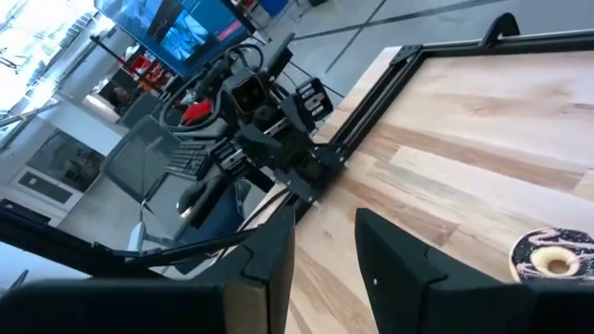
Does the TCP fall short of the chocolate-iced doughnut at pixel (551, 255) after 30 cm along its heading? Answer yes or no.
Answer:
no
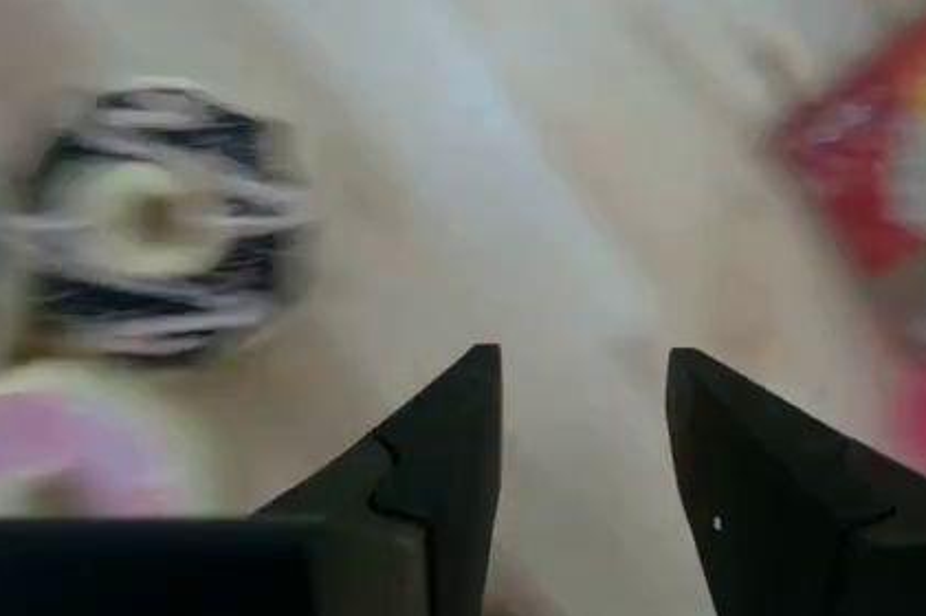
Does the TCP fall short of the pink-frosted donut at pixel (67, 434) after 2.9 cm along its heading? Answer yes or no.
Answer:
yes
